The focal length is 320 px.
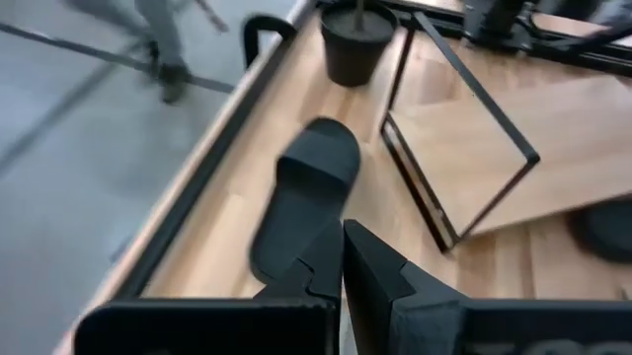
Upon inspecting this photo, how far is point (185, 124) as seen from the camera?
5.426 ft

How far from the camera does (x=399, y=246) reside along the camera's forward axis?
38.8 cm

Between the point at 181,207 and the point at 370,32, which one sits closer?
the point at 181,207

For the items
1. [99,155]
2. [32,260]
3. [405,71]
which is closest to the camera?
[405,71]

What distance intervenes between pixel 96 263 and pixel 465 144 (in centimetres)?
137.3

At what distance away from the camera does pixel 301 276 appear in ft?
0.216

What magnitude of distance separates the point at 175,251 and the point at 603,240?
0.506 m

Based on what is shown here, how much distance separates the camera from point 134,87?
1.798 meters

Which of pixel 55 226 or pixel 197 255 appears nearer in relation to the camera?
pixel 197 255

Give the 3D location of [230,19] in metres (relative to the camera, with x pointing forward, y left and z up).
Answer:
(2.212, 0.610, 1.122)

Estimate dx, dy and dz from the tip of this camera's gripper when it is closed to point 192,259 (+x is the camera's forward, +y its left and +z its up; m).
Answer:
(0.256, 0.155, -0.072)

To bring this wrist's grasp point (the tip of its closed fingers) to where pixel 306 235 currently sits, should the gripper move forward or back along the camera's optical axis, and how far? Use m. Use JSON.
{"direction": "forward", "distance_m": 0.254}

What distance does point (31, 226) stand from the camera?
129.3cm

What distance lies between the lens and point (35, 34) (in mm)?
2015

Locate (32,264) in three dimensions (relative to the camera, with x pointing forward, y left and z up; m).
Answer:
(1.207, 1.091, -0.323)

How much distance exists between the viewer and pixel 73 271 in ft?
3.942

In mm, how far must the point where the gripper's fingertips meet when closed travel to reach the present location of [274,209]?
273

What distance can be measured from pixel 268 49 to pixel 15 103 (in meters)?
1.874

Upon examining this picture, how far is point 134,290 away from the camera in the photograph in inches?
12.99

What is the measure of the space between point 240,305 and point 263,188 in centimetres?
39.4

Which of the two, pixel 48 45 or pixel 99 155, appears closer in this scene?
pixel 99 155

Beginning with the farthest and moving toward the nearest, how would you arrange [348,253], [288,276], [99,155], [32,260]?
[99,155] → [32,260] → [348,253] → [288,276]

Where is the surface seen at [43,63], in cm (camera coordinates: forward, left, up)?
(186.3, 161.5, 68.7)

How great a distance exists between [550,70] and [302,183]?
55.4 cm

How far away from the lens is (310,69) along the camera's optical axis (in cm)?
56.4

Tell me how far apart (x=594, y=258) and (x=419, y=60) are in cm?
40.9

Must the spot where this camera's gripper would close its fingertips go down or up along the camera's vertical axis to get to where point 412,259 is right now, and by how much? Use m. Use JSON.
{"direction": "down", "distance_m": 0.076}
